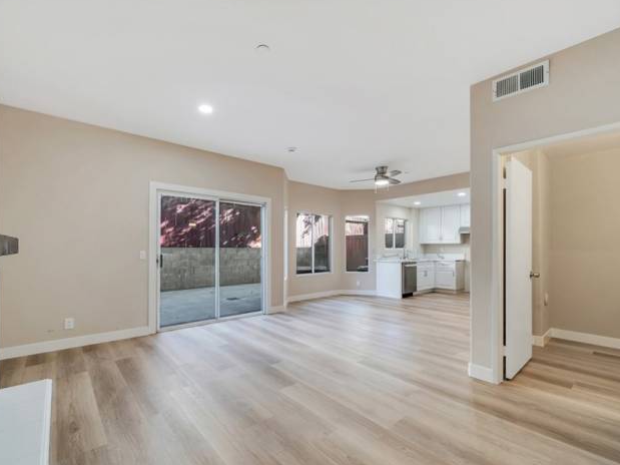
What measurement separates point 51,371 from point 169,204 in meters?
2.45

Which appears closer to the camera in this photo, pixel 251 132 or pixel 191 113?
pixel 191 113

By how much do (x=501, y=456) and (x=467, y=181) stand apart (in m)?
5.44

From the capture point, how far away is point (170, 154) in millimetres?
4068

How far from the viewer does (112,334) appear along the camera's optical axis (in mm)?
3451

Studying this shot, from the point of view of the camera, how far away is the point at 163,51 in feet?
7.06

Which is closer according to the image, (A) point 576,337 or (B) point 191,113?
(B) point 191,113

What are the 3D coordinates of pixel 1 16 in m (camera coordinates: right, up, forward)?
(-2.04, 1.42, 1.72)

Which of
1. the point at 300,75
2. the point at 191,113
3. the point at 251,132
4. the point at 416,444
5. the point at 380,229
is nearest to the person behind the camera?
the point at 416,444

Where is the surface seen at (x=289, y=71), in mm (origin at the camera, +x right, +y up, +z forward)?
(-194, 1371, 2519)

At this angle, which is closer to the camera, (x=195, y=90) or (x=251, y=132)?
(x=195, y=90)

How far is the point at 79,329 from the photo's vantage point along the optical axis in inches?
126

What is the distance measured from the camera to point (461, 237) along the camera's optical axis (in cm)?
861

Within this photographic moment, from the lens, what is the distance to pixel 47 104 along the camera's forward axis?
2.84 metres

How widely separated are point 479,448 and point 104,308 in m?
3.92

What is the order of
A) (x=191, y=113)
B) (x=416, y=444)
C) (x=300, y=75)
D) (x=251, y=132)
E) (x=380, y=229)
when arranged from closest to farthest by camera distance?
(x=416, y=444), (x=300, y=75), (x=191, y=113), (x=251, y=132), (x=380, y=229)

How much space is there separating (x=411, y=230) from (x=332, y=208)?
9.07 feet

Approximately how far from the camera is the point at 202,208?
15.0 ft

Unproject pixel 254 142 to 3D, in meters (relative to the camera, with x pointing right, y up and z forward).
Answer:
(-0.83, 1.30, 4.22)

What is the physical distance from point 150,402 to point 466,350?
3.34 meters

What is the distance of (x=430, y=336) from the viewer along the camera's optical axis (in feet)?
13.7

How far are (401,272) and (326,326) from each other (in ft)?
10.8

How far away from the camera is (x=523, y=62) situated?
8.69ft
